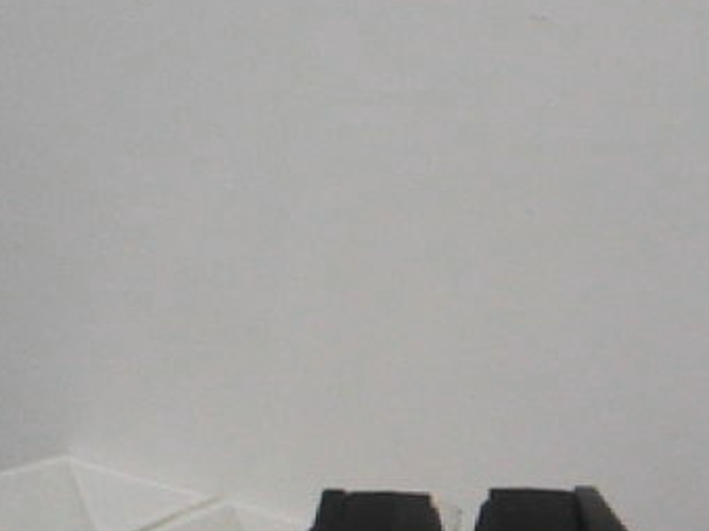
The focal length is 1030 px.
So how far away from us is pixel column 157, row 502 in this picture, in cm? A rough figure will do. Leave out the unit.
91
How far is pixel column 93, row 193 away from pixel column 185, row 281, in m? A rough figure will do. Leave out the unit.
0.12
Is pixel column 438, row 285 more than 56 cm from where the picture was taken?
yes
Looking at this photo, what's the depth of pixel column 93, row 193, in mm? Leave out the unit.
949
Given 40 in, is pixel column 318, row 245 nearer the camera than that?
yes
